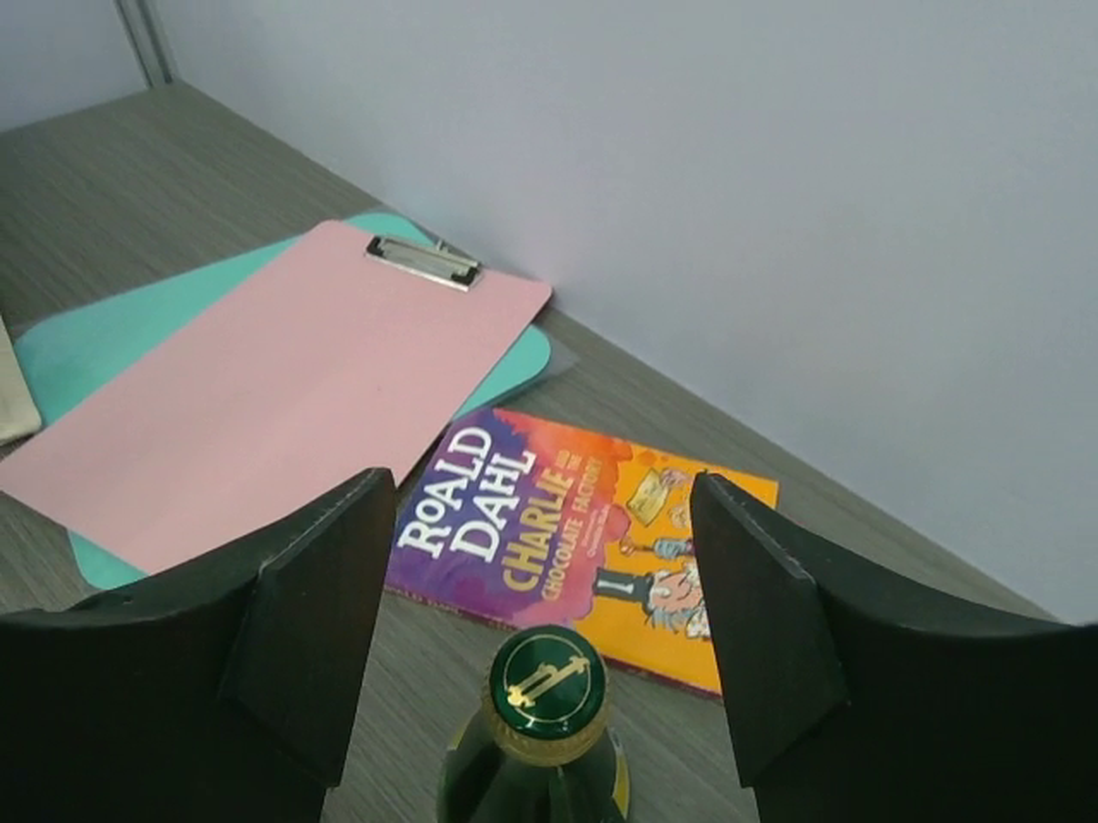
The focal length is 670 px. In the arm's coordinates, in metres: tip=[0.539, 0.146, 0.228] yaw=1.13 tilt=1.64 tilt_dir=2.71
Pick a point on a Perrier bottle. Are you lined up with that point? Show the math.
Perrier bottle: at (539, 758)
Where the gripper would land if it went straight down: (506, 762)
Error right in the picture: about 0.003 m
Error up in the picture: about -0.046 m
Picture right, in the arm's axes = (cos(yaw), sin(yaw)) = (cos(1.13), sin(1.13)) = (0.427, 0.904)
Picture up, in the arm's axes = (-sin(yaw), cos(yaw)) = (-0.904, 0.427)
Move = error right * picture right + error up * picture up = 0.003 * (0.427, 0.904) + (-0.046) * (-0.904, 0.427) = (0.043, -0.017) m
Target = tip + move = (0.539, 0.146) + (0.043, -0.017) = (0.582, 0.129) m
Length of the move = sqrt(0.043^2 + (-0.017)^2) = 0.046 m
Lined up (within 0.02 m)? 0.046 >= 0.02, so no
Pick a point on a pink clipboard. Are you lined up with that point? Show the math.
Pink clipboard: at (333, 364)
Where the gripper would land if it went straight down: (506, 762)
Error right in the picture: about -0.127 m
Error up in the picture: about 0.242 m
Picture right, in the arm's axes = (cos(yaw), sin(yaw)) = (cos(1.13), sin(1.13)) = (0.427, 0.904)
Picture up, in the arm's axes = (-sin(yaw), cos(yaw)) = (-0.904, 0.427)
Move = error right * picture right + error up * picture up = -0.127 * (0.427, 0.904) + 0.242 * (-0.904, 0.427) = (-0.273, -0.011) m
Target = tip + move = (0.539, 0.146) + (-0.273, -0.011) = (0.266, 0.135) m
Length of the move = sqrt((-0.273)^2 + (-0.011)^2) = 0.273 m
Lined up (within 0.02 m)? 0.273 >= 0.02, so no
